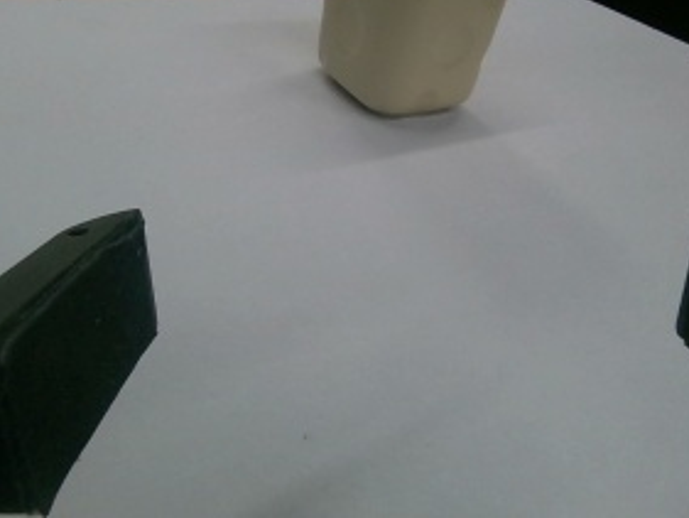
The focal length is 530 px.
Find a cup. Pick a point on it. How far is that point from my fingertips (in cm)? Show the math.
Where the fingertips would meet: at (405, 258), depth ≈ 11.4 cm
Cup: at (410, 15), depth ≈ 26.7 cm
Ahead = object depth - fingertip depth = 26.7 - 11.4 = 15.3 cm
Right of the fingertips ≈ 1.6 cm
Down from the fingertips ≈ -11.2 cm
Distance = sqrt(ahead^2 + right^2 + down^2) = sqrt(15.3^2 + 1.6^2 + (-11.2)^2) = 19.0 cm
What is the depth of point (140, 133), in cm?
25.3
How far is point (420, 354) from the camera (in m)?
0.184
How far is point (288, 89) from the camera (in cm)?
31.7
